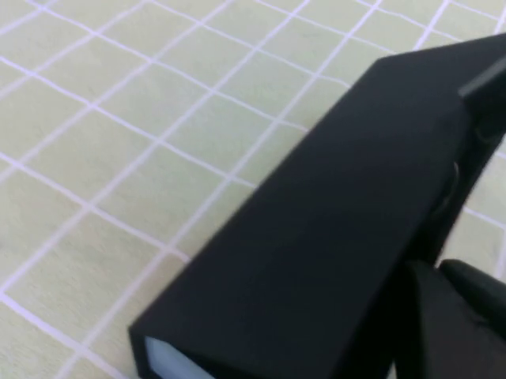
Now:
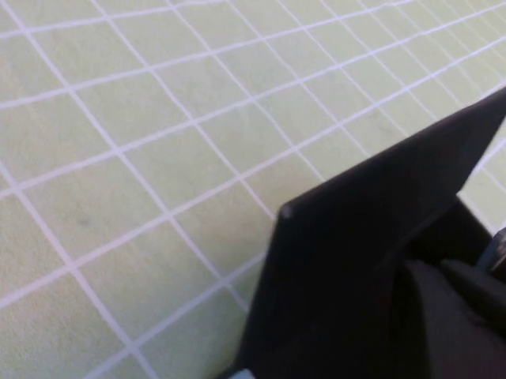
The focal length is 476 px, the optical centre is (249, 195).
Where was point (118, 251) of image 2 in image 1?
[43, 261]
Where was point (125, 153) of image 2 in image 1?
[25, 164]
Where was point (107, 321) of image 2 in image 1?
[49, 333]
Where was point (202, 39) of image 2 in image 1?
[80, 25]
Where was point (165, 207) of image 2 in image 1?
[83, 199]
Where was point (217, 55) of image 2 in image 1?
[102, 33]
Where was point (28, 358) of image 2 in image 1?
out of view
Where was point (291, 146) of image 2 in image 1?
[207, 89]
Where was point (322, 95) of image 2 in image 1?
[228, 27]
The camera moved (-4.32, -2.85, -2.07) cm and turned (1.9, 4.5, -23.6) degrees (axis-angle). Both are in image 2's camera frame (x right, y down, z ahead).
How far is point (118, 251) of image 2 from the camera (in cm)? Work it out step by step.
Same point in image 1: (43, 261)
Lens distortion: small
Corrected for the turn = (43, 261) rotated by (-1.9, -4.5, 23.6) degrees = (-16, 180)
Shift in x = -16 − 118 = -134 px
Pixels from centre = -16 − 249 = -265 px
Depth = (focal length × move right − pixels from centre × move ahead) ÷ shift = (476 × (-4.32) − (-265) × (-2.07)) ÷ (-134) = (-2056.32 − 548.55) ÷ (-134) = -2604.87 ÷ (-134) = 19.4 cm
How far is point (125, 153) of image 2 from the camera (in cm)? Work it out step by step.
Same point in image 1: (25, 164)
Lens distortion: small
Corrected for the turn = (25, 164) rotated by (-1.9, -4.5, 23.6) degrees = (9, 81)
Shift in x = 9 − 125 = -116 px
Pixels from centre = 9 − 249 = -240 px
Depth = (focal length × move right − pixels from centre × move ahead) ÷ shift = (476 × (-4.32) − (-240) × (-2.07)) ÷ (-116) = (-2056.32 − 496.8) ÷ (-116) = -2553.12 ÷ (-116) = 22.0 cm
